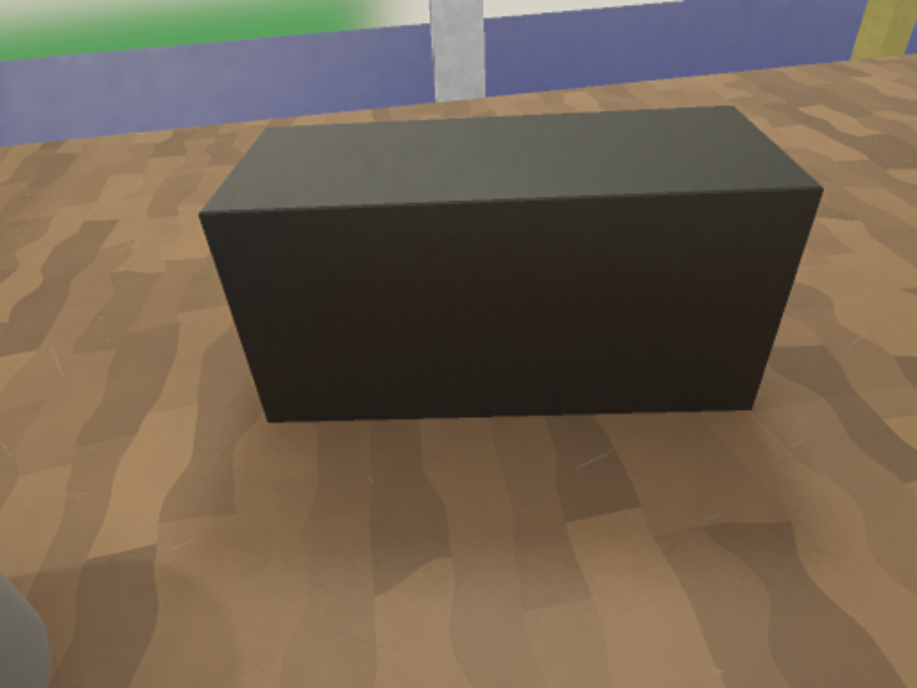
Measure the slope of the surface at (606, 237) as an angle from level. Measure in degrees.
90

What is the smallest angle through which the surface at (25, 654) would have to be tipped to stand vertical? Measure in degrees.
0

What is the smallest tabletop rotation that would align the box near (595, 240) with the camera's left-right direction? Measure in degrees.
1

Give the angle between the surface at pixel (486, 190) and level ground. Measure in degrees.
1

